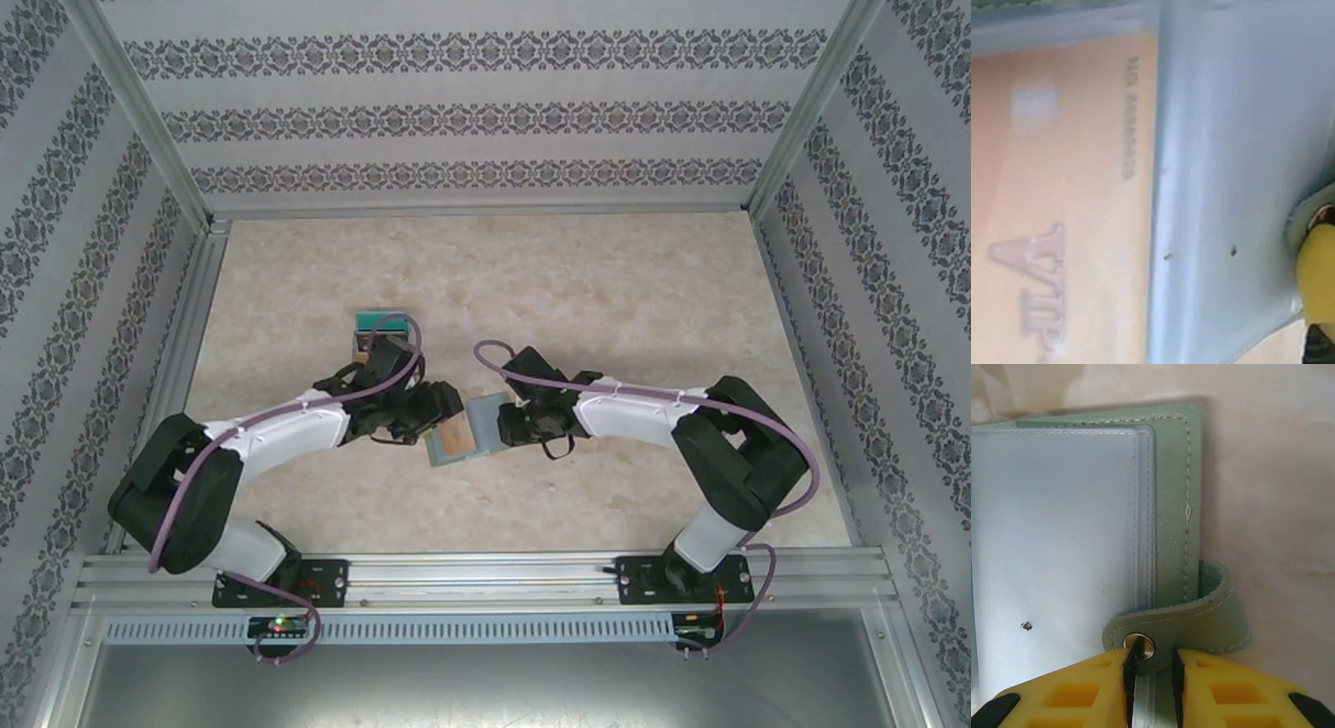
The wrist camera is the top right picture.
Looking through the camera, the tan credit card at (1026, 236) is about 13.0 cm away.
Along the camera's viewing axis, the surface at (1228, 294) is 17.7 cm out.
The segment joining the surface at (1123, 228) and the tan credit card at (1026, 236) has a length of 2.3 cm.
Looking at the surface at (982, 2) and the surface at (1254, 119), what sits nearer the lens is the surface at (982, 2).
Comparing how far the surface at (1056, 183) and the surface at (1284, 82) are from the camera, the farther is the surface at (1284, 82).
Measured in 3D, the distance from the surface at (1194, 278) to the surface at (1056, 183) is 5.0 cm.
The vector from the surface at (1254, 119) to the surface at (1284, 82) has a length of 1.2 cm.
